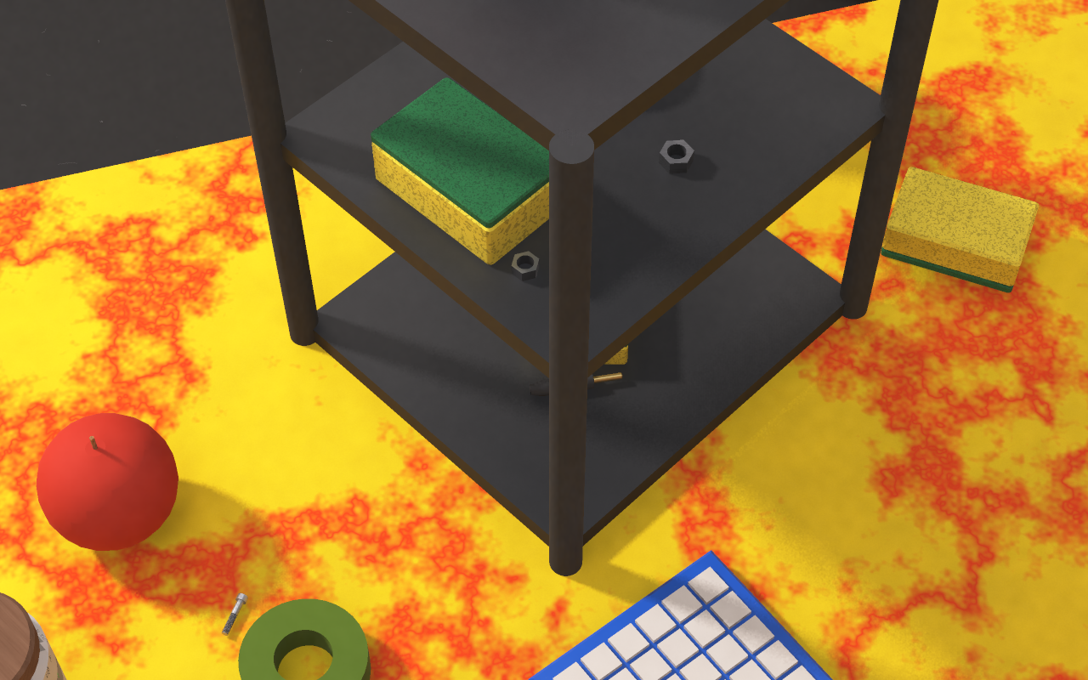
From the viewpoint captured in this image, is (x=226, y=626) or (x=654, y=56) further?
(x=226, y=626)

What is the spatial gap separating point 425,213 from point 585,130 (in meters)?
0.206

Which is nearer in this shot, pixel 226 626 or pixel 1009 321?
pixel 226 626

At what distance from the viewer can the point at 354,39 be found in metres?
2.219

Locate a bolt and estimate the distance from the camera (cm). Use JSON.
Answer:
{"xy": [235, 613], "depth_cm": 104.2}

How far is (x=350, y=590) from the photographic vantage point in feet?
3.464

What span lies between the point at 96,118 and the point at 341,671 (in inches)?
50.57

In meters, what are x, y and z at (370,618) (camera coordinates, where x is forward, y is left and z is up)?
(1.046, 0.097, -0.155)

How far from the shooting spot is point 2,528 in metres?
1.080

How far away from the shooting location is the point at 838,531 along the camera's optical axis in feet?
3.533

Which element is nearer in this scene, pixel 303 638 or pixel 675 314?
pixel 303 638

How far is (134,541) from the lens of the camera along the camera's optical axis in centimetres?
104.4

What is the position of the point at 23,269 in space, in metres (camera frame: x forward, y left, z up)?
(1.189, 0.331, 0.045)

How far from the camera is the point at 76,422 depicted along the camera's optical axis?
3.431 feet

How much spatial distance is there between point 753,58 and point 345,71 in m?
1.208

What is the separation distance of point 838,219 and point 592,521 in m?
0.284

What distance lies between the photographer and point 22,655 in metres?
0.928

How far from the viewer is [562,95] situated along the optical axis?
794 millimetres
